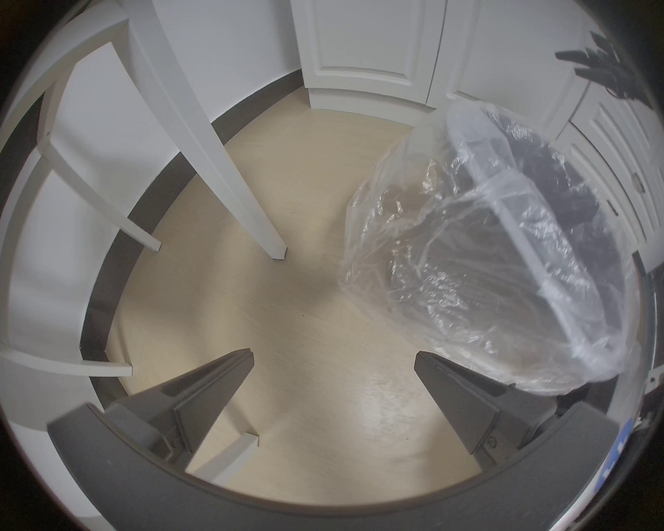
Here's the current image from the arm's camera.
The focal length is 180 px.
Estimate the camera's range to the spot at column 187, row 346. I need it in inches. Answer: 11 inches
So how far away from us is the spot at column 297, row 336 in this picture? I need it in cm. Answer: 27 centimetres
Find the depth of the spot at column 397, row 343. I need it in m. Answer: 0.25 metres
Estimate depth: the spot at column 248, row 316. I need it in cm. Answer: 28 centimetres
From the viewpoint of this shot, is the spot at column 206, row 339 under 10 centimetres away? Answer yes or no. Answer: no
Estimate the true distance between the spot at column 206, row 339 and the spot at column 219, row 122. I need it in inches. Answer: 26 inches
